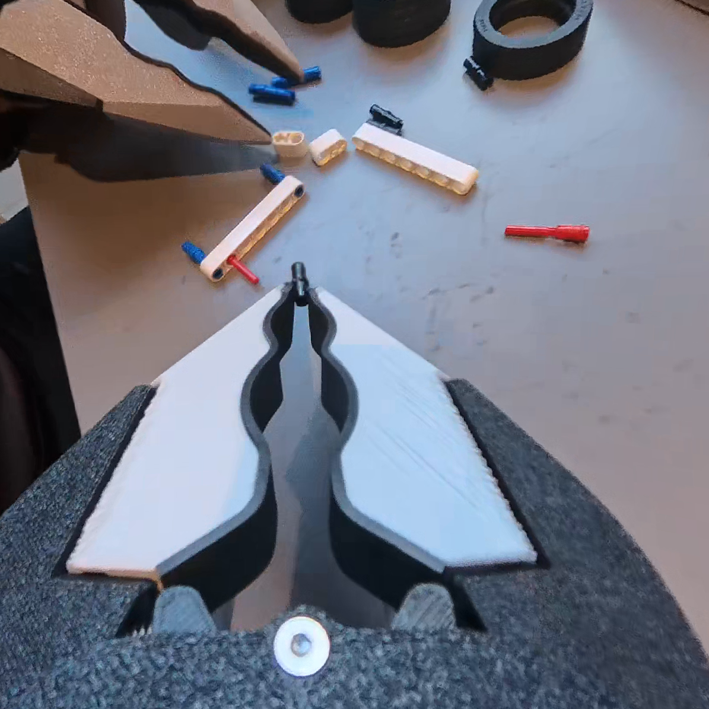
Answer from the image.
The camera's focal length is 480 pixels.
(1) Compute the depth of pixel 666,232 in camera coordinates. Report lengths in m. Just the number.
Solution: 0.167
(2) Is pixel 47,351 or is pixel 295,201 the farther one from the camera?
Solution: pixel 47,351
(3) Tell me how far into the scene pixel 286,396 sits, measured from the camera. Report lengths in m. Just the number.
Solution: 0.170
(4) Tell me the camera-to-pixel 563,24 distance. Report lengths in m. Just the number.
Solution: 0.202
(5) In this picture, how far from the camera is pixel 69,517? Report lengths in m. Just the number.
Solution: 0.066
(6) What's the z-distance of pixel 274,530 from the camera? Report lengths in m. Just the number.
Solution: 0.079
